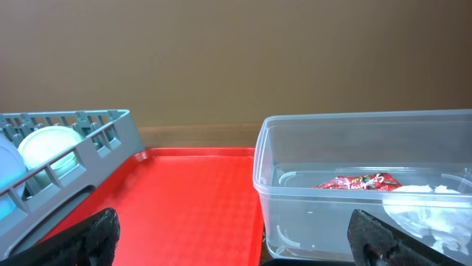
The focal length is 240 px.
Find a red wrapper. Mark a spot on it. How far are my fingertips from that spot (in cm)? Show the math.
Where the fingertips would meet: at (233, 220), depth ≈ 9.5 cm
Red wrapper: at (379, 181), depth ≈ 34.5 cm
Forward = object depth − fingertip depth = 34.5 − 9.5 = 25.0 cm
Right of the fingertips ≈ 21.2 cm
Down from the fingertips ≈ 3.6 cm
Total distance = √(forward² + right² + down²) = √(25.0² + 21.2² + 3.6²) = 33.0 cm
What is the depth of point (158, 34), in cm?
57.3
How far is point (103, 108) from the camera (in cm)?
70.2
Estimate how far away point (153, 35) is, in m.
0.576
